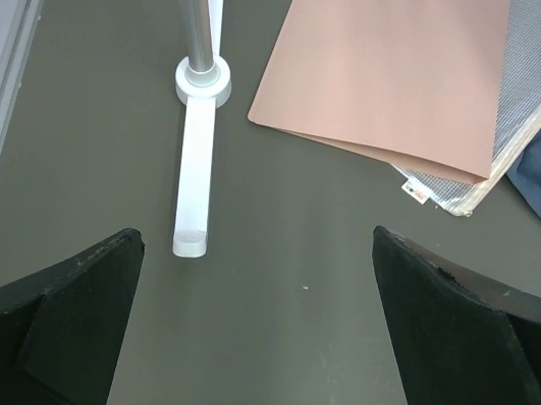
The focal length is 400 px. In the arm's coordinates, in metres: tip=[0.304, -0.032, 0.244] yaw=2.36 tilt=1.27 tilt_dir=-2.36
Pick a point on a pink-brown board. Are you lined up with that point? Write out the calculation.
Pink-brown board: at (384, 68)
Where the gripper would land if it went straight down: (256, 304)
Offset right in the image ≈ 0.135 m
Offset up in the image ≈ 0.238 m
Image right, in the arm's axes = (cos(yaw), sin(yaw)) = (cos(2.36), sin(2.36)) = (-0.710, 0.704)
Image up, in the arm's axes = (-sin(yaw), cos(yaw)) = (-0.704, -0.710)
Move = offset right · image right + offset up · image up = 0.135 · (-0.710, 0.704) + 0.238 · (-0.704, -0.710) = (-0.263, -0.074) m
Goal = tip + move = (0.304, -0.032) + (-0.263, -0.074) = (0.041, -0.106) m
Length of the move = √((-0.263)² + (-0.074)²) = 0.273 m
Lined up (within 0.02 m)? 0.273 ≥ 0.02, so no
